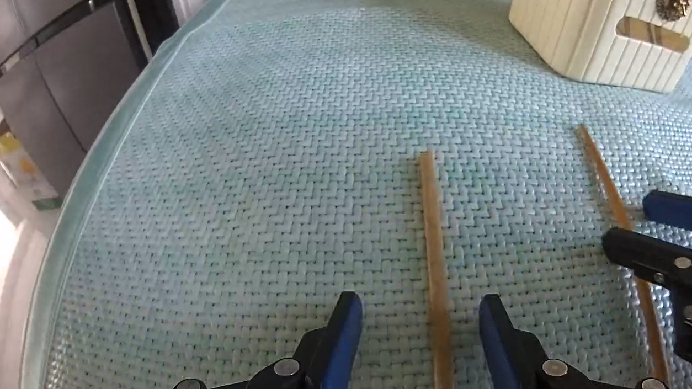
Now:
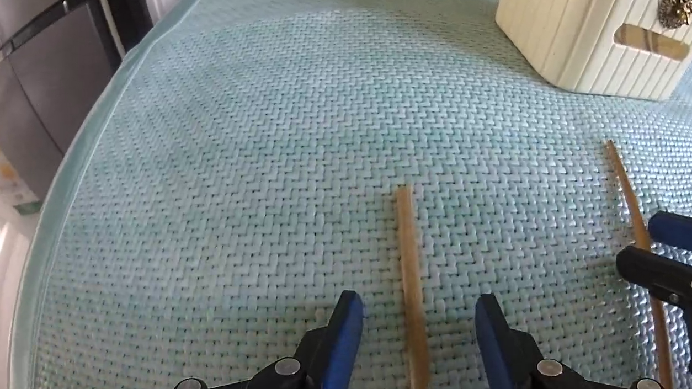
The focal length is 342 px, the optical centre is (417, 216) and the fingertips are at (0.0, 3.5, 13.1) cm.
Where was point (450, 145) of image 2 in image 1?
[467, 121]
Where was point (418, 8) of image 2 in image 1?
[437, 7]
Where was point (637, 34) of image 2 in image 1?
[640, 27]
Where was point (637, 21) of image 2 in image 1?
[637, 14]
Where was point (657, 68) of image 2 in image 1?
[659, 60]
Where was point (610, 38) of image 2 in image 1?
[612, 30]
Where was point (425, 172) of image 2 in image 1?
[445, 142]
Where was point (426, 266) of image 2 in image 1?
[449, 224]
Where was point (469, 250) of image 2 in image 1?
[485, 207]
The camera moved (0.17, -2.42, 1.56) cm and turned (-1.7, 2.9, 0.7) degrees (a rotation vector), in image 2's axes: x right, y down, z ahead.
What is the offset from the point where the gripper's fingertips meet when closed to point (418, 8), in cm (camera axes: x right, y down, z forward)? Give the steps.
Match in image 1: (437, 7)
Lens distortion: too large to triangulate
Depth by eye: about 27.4 cm
Right of the camera: about 0.1 cm
Down from the camera: about -19.3 cm
From the fingertips = (right, down, depth) - fingertips = (0.1, -19.3, 27.4) - (0.0, 3.5, 13.1) = (0.1, -22.8, 14.3) cm
Would the fingertips close on that exact spot? no
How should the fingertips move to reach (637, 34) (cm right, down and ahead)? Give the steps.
Match in image 1: (640, 27)
Lens distortion: too large to triangulate
Depth by eye: about 17.8 cm
Right of the camera: about 15.4 cm
Down from the camera: about -12.8 cm
From the fingertips = (right, down, depth) - fingertips = (15.4, -12.8, 17.8) - (0.0, 3.5, 13.1) = (15.4, -16.3, 4.7) cm
Would the fingertips close on that exact spot? no
